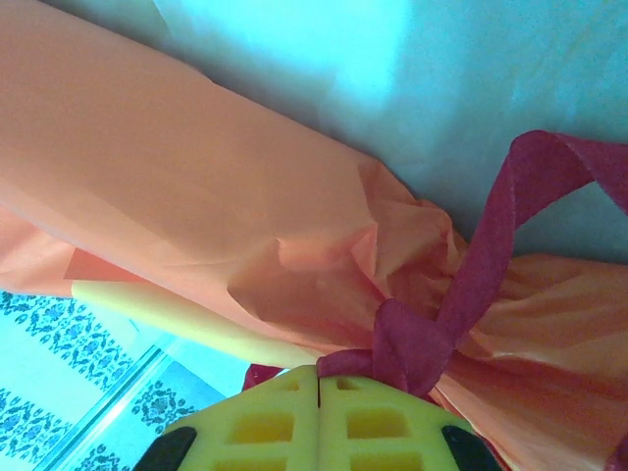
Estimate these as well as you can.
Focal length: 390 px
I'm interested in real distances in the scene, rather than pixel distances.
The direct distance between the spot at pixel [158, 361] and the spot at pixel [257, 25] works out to 75.8cm.
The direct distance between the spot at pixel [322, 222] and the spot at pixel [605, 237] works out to 7.6cm.
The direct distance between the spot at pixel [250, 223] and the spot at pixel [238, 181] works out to 1.3cm.
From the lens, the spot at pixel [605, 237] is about 10.2cm away.
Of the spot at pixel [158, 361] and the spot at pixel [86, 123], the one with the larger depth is the spot at pixel [158, 361].
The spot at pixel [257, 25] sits 11.8cm from the camera.
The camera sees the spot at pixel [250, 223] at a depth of 10.0cm.
